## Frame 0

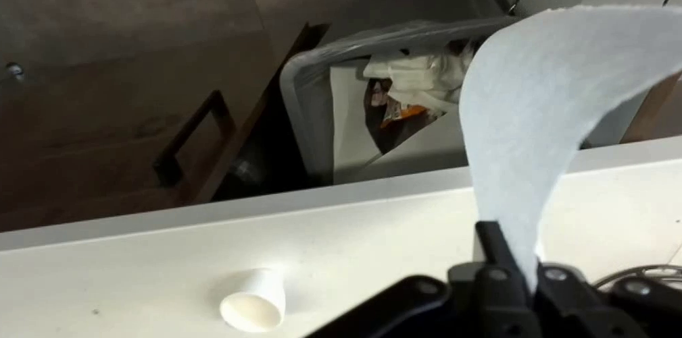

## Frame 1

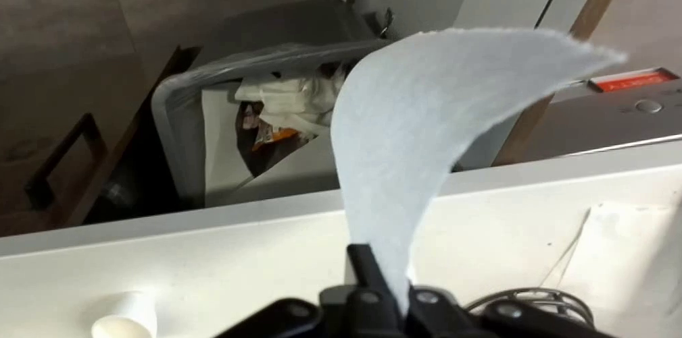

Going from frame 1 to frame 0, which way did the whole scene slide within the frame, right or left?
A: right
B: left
A
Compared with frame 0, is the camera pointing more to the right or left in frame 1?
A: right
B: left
A
